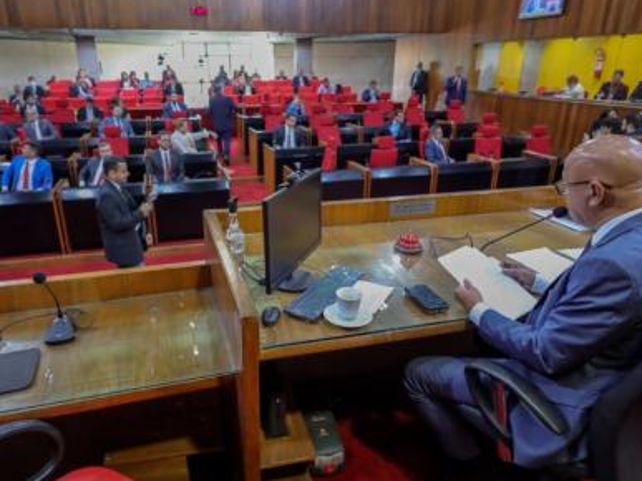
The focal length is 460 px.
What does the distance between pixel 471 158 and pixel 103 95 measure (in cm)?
921

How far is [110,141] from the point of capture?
5902mm

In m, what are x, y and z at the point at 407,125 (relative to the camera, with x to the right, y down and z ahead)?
(1.35, -1.84, 7.59)

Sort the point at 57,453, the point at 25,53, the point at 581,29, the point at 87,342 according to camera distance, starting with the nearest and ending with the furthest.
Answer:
the point at 57,453 < the point at 87,342 < the point at 581,29 < the point at 25,53

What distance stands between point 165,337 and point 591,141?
155cm

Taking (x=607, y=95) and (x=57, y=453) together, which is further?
(x=607, y=95)

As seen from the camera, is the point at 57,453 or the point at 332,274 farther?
the point at 332,274

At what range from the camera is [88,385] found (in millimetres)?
1431

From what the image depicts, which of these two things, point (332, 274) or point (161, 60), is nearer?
point (332, 274)

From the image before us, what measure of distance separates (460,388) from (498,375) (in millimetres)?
239

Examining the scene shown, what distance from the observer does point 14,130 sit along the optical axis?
679 centimetres

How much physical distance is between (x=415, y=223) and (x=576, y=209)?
1.21 meters

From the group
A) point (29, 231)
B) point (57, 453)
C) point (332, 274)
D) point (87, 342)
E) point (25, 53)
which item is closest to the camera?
point (57, 453)

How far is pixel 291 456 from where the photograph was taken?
5.95 feet

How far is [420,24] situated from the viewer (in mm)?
12235

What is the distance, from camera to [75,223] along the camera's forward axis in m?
4.16

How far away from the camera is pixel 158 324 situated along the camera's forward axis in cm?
177

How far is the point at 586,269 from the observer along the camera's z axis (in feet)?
4.45

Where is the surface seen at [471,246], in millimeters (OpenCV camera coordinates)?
(736, 31, 2357)

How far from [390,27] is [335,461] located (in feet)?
39.3

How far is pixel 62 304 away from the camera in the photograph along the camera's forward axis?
1849 mm

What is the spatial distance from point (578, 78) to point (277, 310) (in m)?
10.6

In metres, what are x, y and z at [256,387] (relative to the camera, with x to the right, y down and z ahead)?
(-0.20, 0.45, 1.41)
